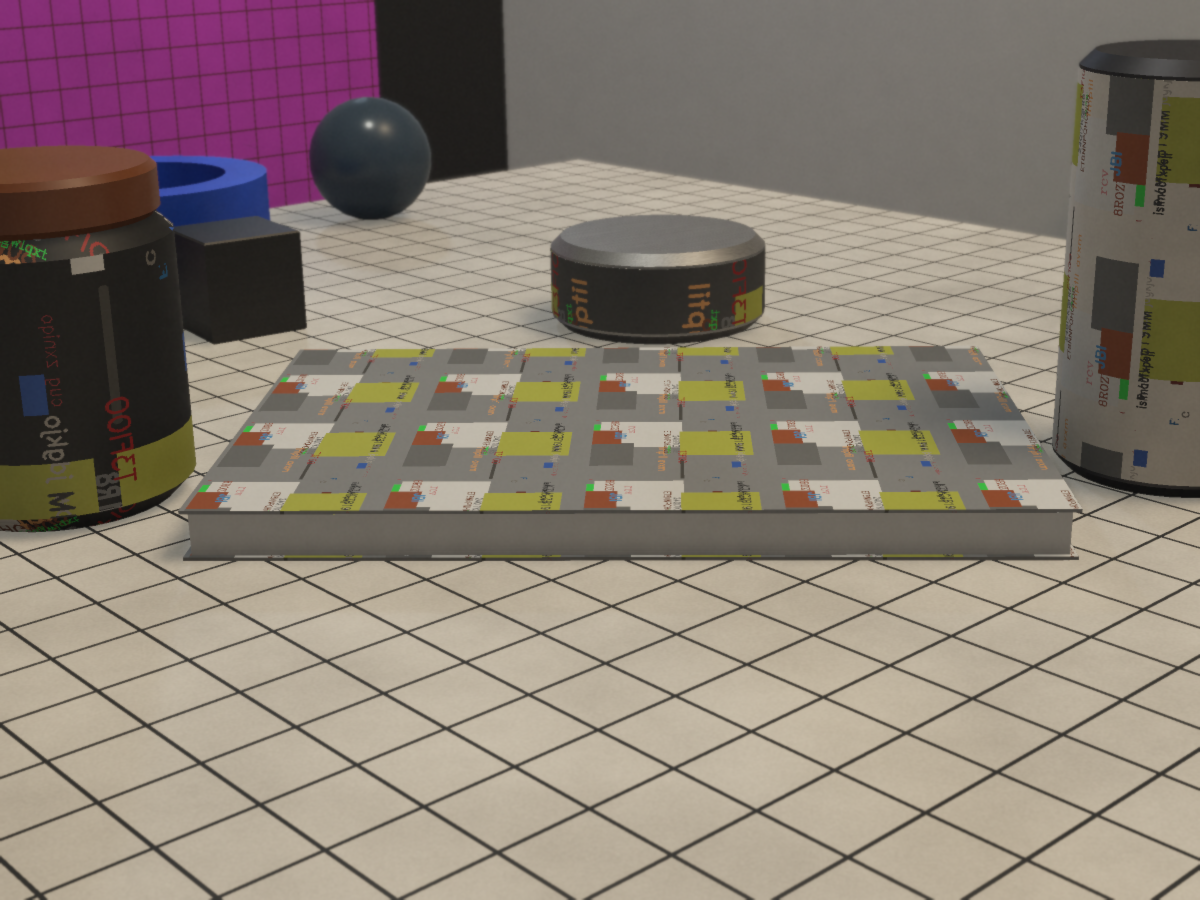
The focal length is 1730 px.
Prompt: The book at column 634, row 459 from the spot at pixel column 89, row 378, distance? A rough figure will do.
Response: It comes to 15 cm.

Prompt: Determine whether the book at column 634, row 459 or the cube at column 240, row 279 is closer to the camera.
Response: The book is in front.

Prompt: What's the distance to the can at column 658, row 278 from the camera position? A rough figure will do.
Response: It's roughly 65 cm from the lens.

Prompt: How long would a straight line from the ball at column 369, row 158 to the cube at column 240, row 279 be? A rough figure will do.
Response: I get 21 cm.

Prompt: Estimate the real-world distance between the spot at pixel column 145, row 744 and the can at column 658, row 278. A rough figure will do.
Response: 33 cm

